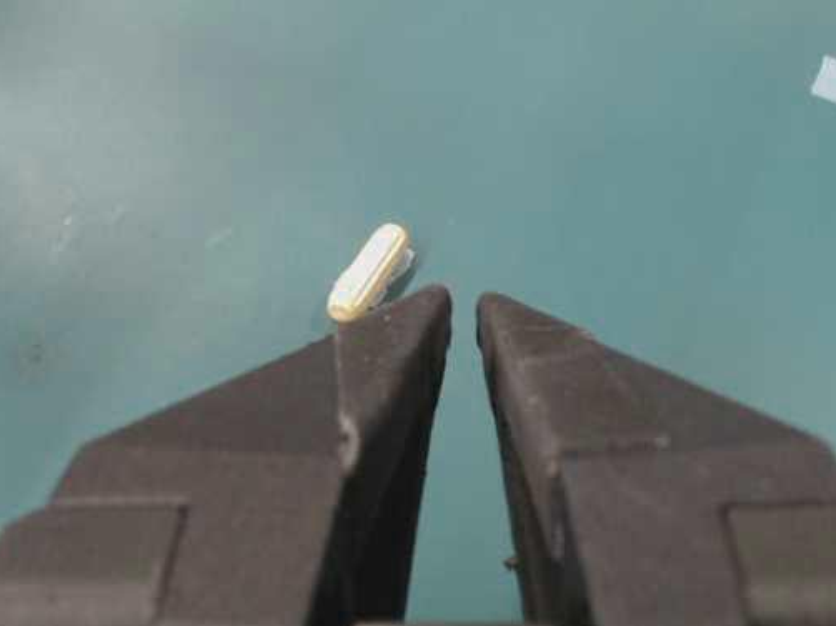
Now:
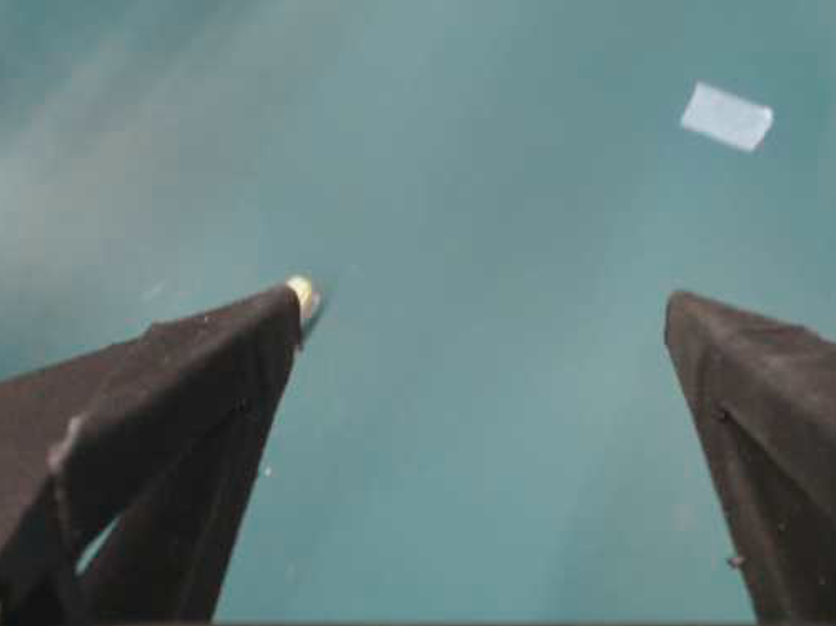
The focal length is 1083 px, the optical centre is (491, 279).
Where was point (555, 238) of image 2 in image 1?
[681, 202]
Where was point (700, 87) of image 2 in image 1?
[828, 61]
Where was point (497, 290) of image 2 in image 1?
[618, 252]
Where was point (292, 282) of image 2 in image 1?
[386, 232]
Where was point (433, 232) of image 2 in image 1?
[541, 189]
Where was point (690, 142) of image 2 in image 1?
[821, 116]
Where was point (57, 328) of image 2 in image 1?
[102, 272]
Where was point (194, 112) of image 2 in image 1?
[267, 60]
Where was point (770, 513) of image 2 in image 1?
on the gripper
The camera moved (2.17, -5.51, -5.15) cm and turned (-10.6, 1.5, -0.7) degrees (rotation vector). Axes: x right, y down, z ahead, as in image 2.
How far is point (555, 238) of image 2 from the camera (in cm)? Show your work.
Match in image 1: (681, 202)
Lens distortion: small
Corrected for the turn = (681, 202) rotated by (10.6, -1.5, 0.7) degrees = (659, -1)
Parallax in y = -1 - 238 = -239 px
Pixels from centre = -1 - 279 = -280 px
Depth = (focal length · move down - pixels from centre · move ahead) / parallax = (1083 · (-5.51) - (-280) · (-5.15)) / (-239) = (-5967.33 - 1442) / (-239) = -7409.33 / (-239) = 31.0 cm
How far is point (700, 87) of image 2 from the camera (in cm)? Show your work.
Match in image 1: (828, 61)
Lens distortion: small
Corrected for the turn = (828, 61) rotated by (10.6, -1.5, 0.7) degrees = (819, -151)
Parallax in y = -151 - 87 = -238 px
Pixels from centre = -151 - 279 = -430 px
Depth = (focal length · move down - pixels from centre · move ahead) / parallax = (1083 · (-5.51) - (-430) · (-5.15)) / (-238) = (-5967.33 - 2214.5) / (-238) = -8181.83 / (-238) = 34.4 cm
